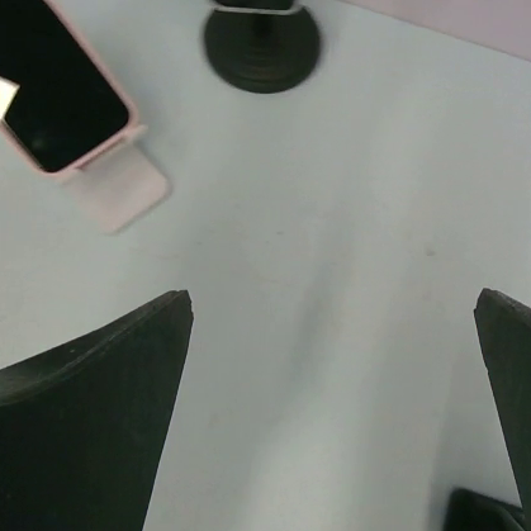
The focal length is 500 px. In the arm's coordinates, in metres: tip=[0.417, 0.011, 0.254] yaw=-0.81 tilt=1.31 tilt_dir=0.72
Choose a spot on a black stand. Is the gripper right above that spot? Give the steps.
Black stand: at (264, 53)
Going straight down, the gripper lands at: (292, 397)
Error right in the image ≈ -0.036 m
Error up in the image ≈ 0.294 m
Image right, in the arm's axes = (cos(yaw), sin(yaw)) = (cos(-0.81), sin(-0.81)) = (0.689, -0.724)
Image up, in the arm's axes = (-sin(yaw), cos(yaw)) = (0.724, 0.689)
Move = error right * image right + error up * image up = -0.036 * (0.689, -0.724) + 0.294 * (0.724, 0.689) = (0.188, 0.229) m
New position = tip + move = (0.417, 0.011) + (0.188, 0.229) = (0.605, 0.240) m
Length of the move = sqrt(0.188^2 + 0.229^2) = 0.296 m
Lined up (within 0.02 m)? 0.296 >= 0.02, so no
